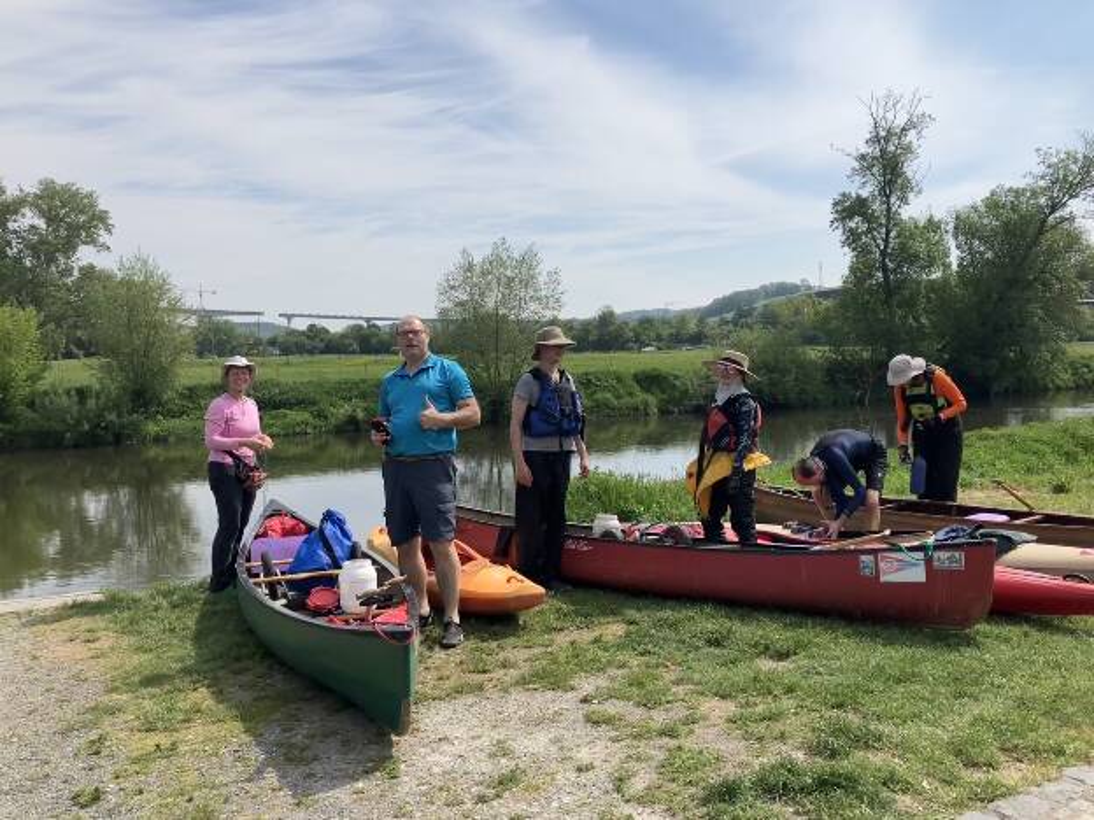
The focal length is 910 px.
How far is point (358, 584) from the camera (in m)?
5.24
